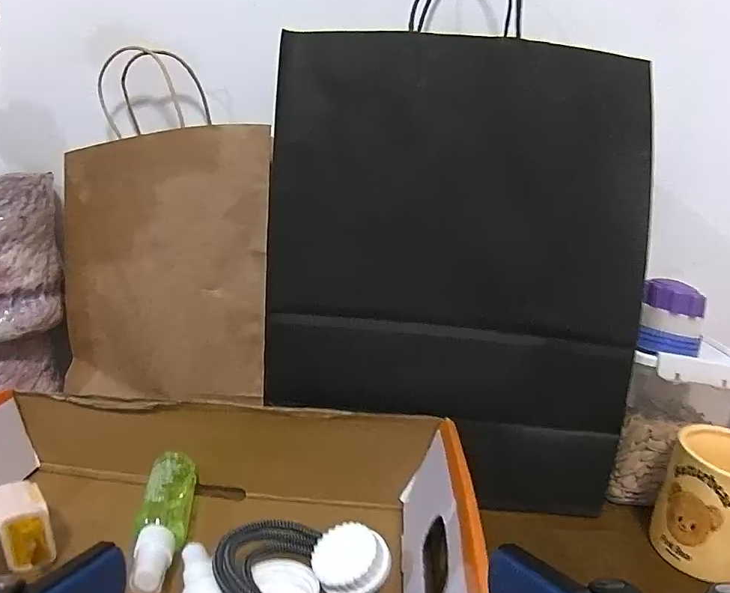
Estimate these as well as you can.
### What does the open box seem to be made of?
It seems to be made of cardboard.

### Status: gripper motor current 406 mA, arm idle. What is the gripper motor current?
406 mA

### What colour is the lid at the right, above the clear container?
The lid is purple.

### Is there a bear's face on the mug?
Yes, there is.

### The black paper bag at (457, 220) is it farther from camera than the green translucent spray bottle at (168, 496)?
yep

